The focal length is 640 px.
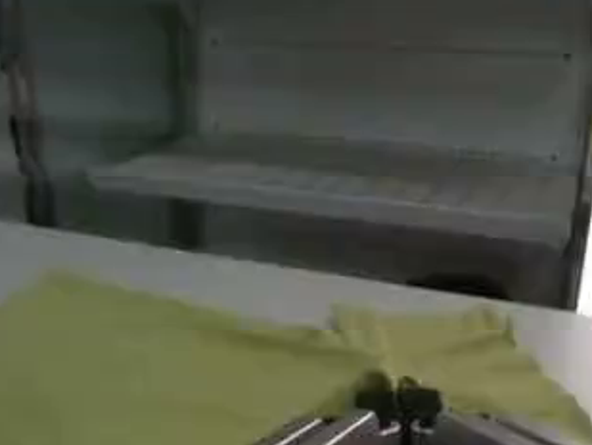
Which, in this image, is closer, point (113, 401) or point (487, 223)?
point (113, 401)

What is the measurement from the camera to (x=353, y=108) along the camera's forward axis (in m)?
1.397

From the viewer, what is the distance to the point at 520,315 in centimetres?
52.1

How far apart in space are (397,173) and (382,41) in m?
0.312

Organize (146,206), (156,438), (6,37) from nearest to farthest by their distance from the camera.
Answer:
(156,438) < (6,37) < (146,206)

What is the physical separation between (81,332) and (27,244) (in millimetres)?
242

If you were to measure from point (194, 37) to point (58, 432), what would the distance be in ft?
4.073

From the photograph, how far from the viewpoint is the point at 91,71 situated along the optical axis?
1.296 m

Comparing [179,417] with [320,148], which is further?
[320,148]

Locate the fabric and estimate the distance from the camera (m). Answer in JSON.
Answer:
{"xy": [50, 399], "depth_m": 0.442}

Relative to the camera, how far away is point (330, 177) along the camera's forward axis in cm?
119.7

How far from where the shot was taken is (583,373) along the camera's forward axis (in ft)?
1.427

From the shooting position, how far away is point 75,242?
0.732 m

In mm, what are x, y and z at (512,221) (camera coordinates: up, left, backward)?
(2, -336, -953)

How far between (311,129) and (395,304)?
94.9 centimetres

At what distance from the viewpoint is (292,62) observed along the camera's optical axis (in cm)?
143.2

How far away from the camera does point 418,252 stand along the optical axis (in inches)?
54.41

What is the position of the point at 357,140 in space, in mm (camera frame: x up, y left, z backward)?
(178, -139, -1416)
